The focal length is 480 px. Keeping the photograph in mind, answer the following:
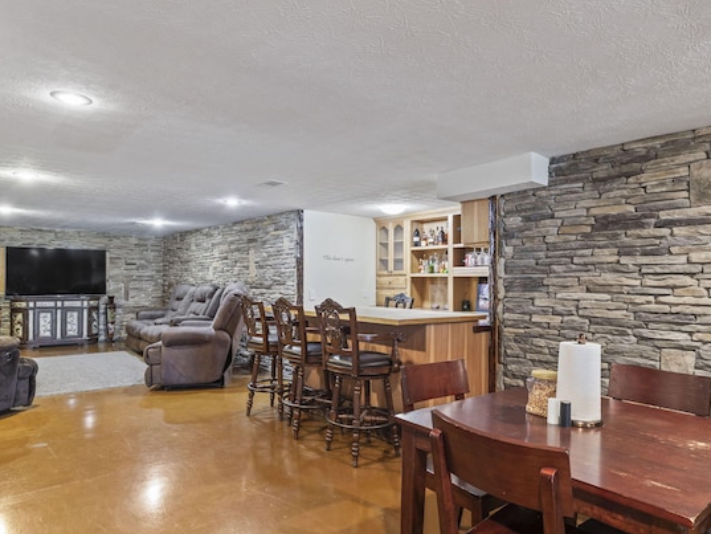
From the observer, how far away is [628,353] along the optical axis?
313 cm

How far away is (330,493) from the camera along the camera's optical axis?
282 cm

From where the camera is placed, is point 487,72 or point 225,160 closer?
point 487,72

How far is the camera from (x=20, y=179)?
445 cm

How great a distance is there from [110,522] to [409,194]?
3769mm

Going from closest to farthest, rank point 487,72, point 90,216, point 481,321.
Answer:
point 487,72 < point 481,321 < point 90,216

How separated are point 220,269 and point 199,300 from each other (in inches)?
22.9

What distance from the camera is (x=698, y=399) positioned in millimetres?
1991

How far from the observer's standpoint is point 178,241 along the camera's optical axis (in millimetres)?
9201

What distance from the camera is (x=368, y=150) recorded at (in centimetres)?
344

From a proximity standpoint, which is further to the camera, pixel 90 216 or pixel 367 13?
pixel 90 216

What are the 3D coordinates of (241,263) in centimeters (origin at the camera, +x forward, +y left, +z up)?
(718, 169, 6)

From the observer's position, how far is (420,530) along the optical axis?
1701 mm

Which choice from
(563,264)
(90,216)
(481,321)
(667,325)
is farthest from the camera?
(90,216)

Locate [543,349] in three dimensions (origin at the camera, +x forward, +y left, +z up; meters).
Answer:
(3.61, -1.43, -0.62)

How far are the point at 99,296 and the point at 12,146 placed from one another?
249 inches

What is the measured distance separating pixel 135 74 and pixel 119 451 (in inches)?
105

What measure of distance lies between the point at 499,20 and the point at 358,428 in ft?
8.63

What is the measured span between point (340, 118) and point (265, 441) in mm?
2482

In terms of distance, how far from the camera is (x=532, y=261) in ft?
12.1

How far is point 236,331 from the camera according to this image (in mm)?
5889

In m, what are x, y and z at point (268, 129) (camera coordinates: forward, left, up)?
(2.99, 0.54, 0.84)

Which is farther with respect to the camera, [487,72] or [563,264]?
[563,264]
